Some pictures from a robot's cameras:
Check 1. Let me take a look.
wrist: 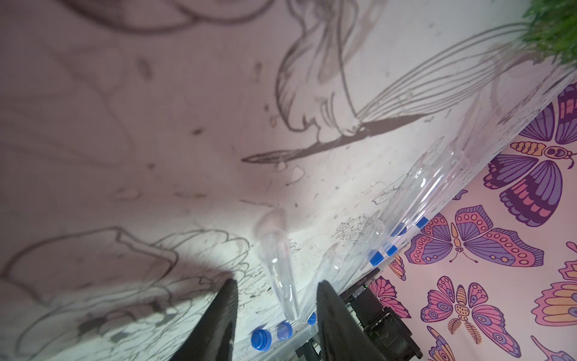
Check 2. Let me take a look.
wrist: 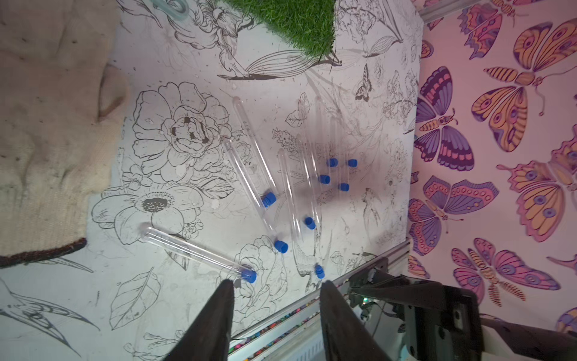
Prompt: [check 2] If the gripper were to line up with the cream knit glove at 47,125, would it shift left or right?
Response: Left.

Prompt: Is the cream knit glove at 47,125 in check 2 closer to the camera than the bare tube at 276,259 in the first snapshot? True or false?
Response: False.

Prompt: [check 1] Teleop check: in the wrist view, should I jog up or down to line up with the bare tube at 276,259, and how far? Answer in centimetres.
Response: Up: 0.6 cm.

